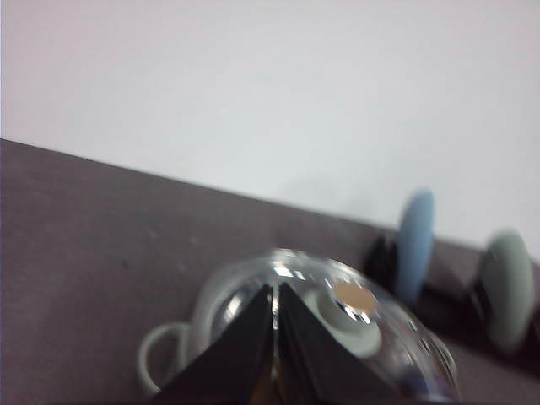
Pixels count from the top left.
Relative to the camera, pixel column 100, row 116 sits at a depth of 27.6 inches.
Seen from the camera, of pixel column 183, row 245 and pixel column 257, row 141 the further one is pixel column 257, row 141.
By my estimate, pixel column 234, row 362 is 3.1 inches from the camera.
Looking at pixel column 79, row 346 and pixel column 515, row 191, what sits nearer the lens is pixel column 79, row 346.
Along the camera's viewing axis, pixel column 354, row 304 is 12.0 inches out.
The real-world distance between pixel column 79, row 346 and pixel column 515, row 191 is approximately 36.1 inches.
